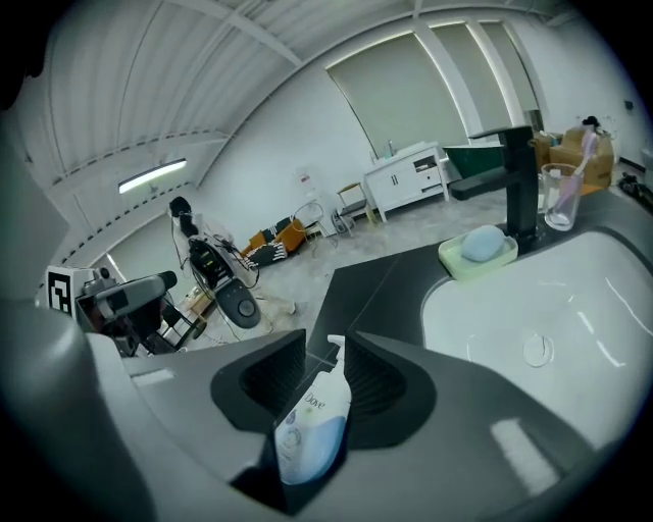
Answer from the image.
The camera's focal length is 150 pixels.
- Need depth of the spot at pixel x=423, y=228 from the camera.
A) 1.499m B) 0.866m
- A) 1.499m
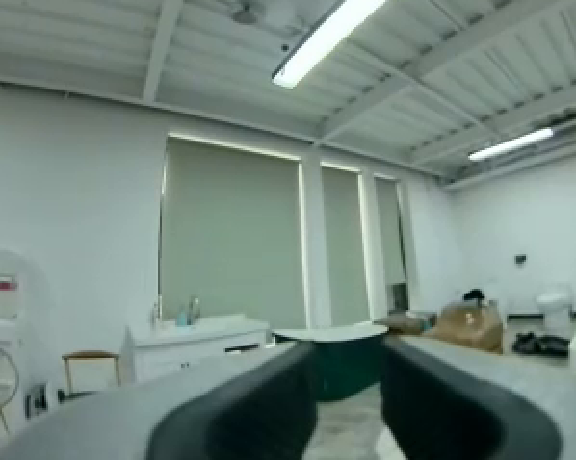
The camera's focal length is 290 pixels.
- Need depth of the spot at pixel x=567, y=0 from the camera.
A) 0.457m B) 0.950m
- B) 0.950m
